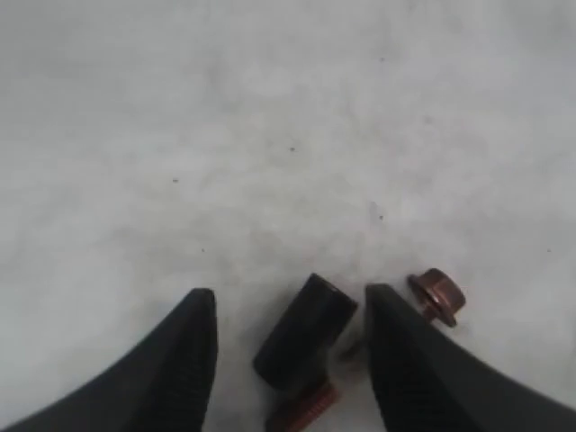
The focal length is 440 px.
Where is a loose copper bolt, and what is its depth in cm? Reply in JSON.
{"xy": [438, 294], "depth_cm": 14.0}
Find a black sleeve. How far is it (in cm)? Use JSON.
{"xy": [306, 338], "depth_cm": 13.3}
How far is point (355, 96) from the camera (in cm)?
15.7
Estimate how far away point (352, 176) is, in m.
0.15
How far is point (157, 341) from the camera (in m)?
0.09
